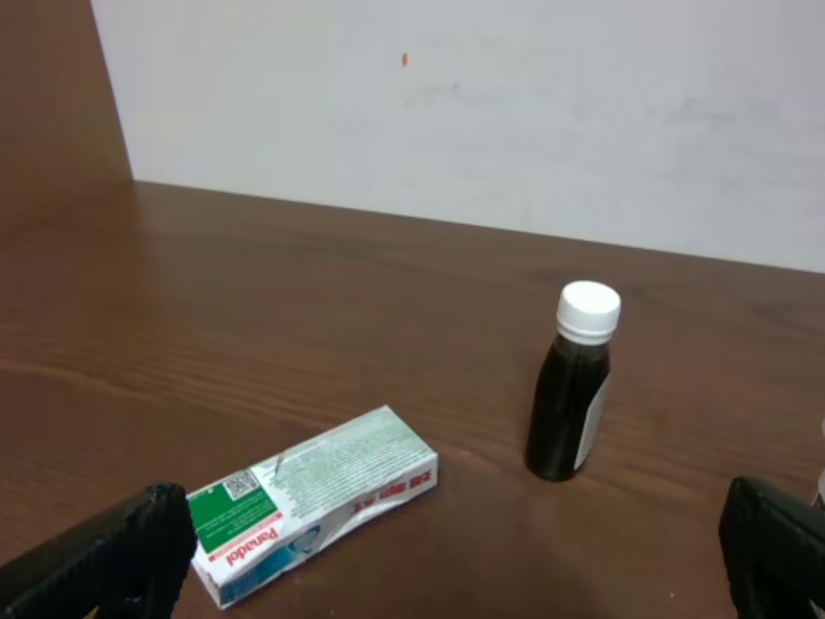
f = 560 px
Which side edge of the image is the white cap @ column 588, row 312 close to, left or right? Right.
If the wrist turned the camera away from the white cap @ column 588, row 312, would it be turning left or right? Left.
